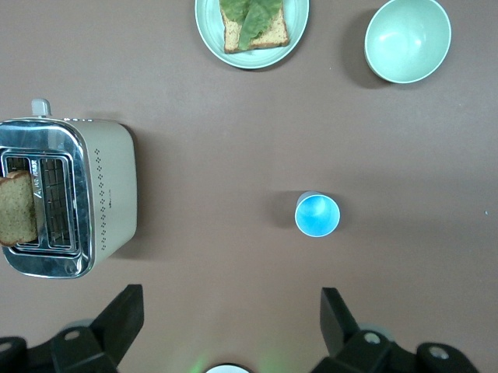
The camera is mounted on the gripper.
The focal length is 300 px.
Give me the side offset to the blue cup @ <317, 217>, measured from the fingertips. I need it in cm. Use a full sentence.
Lining my fingers up with the blue cup @ <317, 217> takes a sideways move of 13.6 cm to the right.
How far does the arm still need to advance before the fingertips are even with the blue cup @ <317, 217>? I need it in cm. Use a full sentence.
The approach depth from the fingertips to the blue cup @ <317, 217> is about 41.9 cm.
